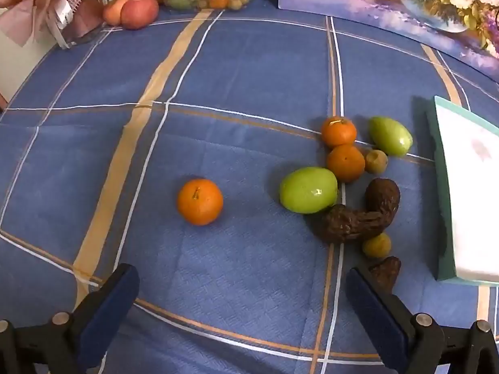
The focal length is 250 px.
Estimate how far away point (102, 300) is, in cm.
7.2
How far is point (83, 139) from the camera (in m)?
0.263
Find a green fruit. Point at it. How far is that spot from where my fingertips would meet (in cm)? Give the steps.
Where the fingertips would meet: pixel (238, 256), depth ≈ 13.1 cm
Green fruit: pixel (311, 189), depth ≈ 18.8 cm
Ahead = object depth - fingertip depth = 18.8 - 13.1 = 5.7 cm
Right of the fingertips ≈ 5.6 cm
Down from the fingertips ≈ -3.7 cm
Straight-line distance = √(ahead² + right² + down²) = √(5.7² + 5.6² + (-3.7)²) = 8.8 cm
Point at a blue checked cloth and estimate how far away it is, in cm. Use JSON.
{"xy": [241, 333], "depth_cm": 17.4}
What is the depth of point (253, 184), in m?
0.225
